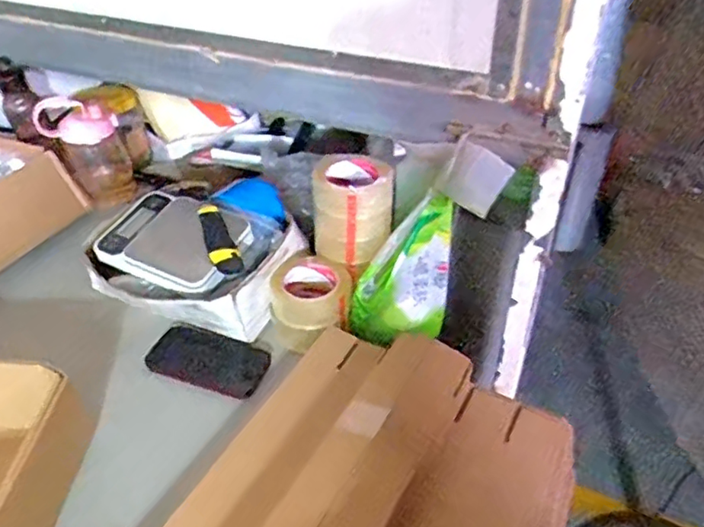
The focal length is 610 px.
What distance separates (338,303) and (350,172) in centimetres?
19.0

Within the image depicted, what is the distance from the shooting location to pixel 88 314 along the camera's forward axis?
96.6cm

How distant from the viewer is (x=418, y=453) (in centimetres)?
75.7

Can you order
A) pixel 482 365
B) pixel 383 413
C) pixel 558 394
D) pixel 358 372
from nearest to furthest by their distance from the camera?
pixel 383 413
pixel 358 372
pixel 558 394
pixel 482 365

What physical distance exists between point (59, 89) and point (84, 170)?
0.771 feet

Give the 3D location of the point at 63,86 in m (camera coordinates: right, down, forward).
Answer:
(-0.590, -0.362, 1.243)

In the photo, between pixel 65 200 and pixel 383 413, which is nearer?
pixel 383 413

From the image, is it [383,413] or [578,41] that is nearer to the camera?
[383,413]

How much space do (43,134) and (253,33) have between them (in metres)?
0.424

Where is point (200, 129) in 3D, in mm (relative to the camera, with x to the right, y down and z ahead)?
(-359, -317, 1435)

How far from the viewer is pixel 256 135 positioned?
1409mm

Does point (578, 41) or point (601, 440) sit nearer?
point (578, 41)

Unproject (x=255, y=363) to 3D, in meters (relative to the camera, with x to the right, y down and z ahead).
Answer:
(-0.136, 0.141, 0.855)

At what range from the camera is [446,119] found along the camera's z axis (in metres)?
0.783

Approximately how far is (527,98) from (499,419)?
0.392 meters

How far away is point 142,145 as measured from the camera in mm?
1342

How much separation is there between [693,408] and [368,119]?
615 mm

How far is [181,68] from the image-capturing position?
99.9 cm

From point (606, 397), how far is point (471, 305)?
0.241m

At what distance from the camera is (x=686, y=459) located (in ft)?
2.974

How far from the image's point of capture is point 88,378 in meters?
0.910

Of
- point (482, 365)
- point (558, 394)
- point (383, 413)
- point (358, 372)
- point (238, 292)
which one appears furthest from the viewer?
point (482, 365)

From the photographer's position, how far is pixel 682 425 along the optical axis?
2.890 ft
